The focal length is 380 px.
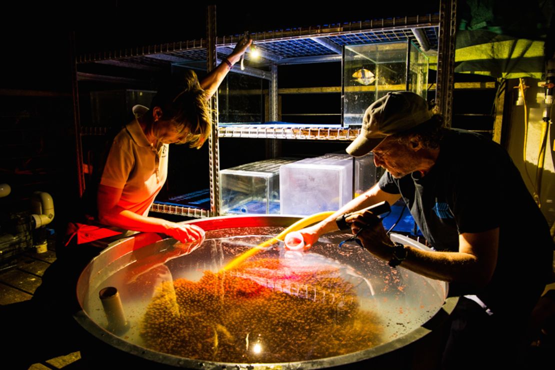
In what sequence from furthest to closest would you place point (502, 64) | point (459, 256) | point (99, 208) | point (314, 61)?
point (314, 61) > point (502, 64) > point (99, 208) > point (459, 256)

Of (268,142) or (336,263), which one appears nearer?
(336,263)

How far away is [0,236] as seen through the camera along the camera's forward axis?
3.56m

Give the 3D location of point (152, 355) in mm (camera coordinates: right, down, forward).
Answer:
(-301, 411, 917)

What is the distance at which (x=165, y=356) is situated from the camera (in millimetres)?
915

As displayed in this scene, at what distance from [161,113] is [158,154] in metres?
0.26

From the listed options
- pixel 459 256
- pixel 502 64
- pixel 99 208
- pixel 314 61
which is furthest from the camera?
pixel 314 61

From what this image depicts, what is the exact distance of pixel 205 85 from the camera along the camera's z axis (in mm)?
2348

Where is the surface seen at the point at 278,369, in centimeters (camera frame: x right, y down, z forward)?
(0, 44, 90)

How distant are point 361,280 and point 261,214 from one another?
0.77m

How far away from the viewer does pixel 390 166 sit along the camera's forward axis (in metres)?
1.53

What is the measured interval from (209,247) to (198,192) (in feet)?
5.90

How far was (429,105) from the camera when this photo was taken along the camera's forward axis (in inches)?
72.3

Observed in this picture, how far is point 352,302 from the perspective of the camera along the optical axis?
1.55m

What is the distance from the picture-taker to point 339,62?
3.90m

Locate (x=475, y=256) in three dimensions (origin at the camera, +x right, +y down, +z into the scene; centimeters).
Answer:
(65, 24, 125)

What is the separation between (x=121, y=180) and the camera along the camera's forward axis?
6.10 ft

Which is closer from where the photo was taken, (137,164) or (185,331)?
(185,331)

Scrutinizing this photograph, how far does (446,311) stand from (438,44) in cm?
145

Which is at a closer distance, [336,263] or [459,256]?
[459,256]

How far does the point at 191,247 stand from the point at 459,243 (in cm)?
137

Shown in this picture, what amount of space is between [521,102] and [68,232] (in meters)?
3.51

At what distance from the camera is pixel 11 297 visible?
2977 millimetres
